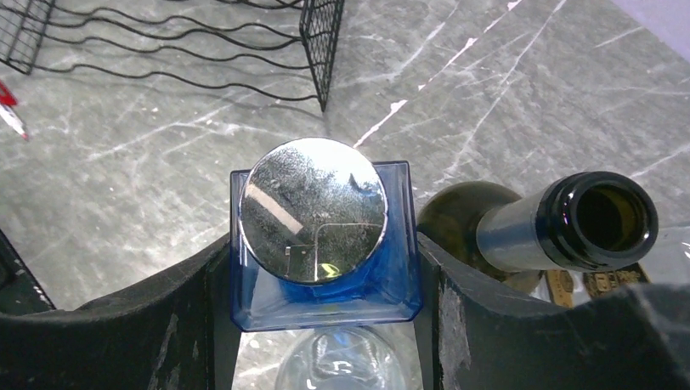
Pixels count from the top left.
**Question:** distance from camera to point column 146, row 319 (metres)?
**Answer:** Looks like 0.068 m.

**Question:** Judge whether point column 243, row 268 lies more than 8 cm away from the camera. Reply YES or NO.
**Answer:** YES

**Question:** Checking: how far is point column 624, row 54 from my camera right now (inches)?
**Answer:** I'd say 16.7 in.

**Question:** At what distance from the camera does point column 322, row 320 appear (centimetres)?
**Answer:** 11.1 cm.

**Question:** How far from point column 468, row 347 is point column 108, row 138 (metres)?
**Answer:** It comes to 0.468 m.

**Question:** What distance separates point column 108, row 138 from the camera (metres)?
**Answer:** Close to 0.422 m.

